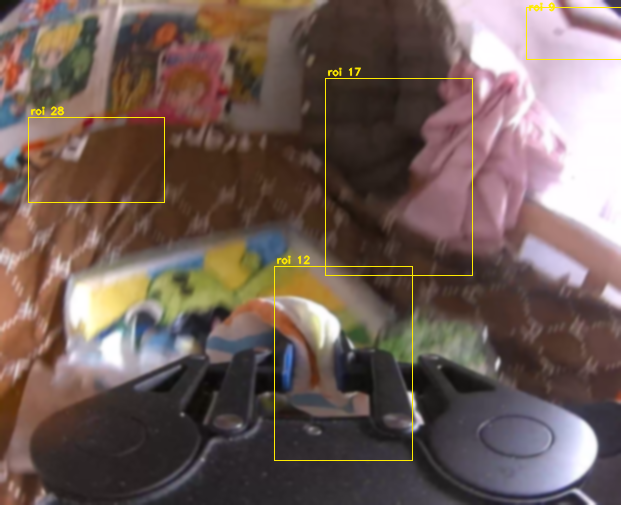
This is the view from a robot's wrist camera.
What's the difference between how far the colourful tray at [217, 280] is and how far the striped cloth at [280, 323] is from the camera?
About 10.0 inches.
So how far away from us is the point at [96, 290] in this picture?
About 11.9 inches.
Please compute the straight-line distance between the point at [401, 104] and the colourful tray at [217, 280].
About 21.3 inches.
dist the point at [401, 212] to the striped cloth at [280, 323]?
About 18.1 inches.
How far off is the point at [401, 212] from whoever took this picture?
About 21.0 inches.
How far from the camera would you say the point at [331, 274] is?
About 16.7 inches.
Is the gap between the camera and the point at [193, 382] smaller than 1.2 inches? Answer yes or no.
No.
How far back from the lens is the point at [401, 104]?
About 22.2 inches.
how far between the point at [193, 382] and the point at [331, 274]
About 14.0 inches.
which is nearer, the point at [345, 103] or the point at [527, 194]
The point at [527, 194].
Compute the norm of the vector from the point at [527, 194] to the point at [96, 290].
About 28.8 inches.
